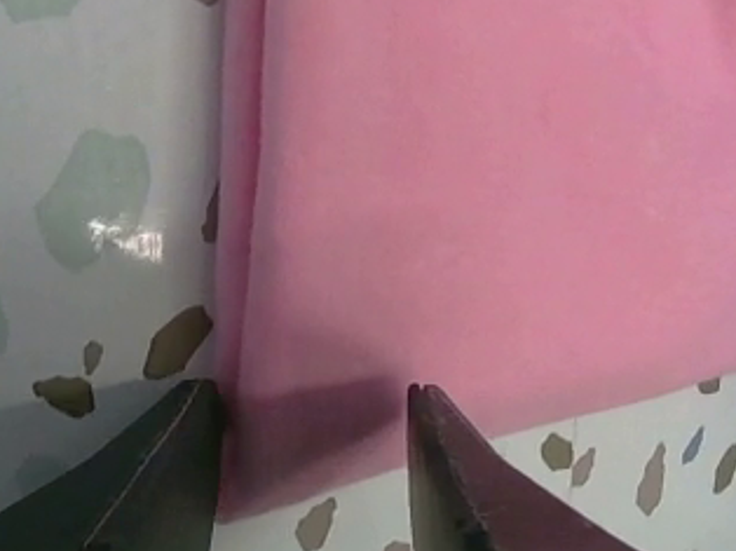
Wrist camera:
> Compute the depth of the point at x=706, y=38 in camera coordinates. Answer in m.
0.195 metres
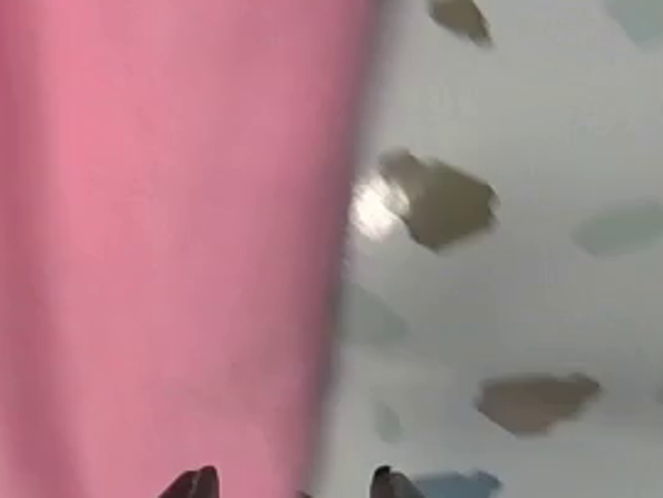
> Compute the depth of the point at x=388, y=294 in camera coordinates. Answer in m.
0.167 metres
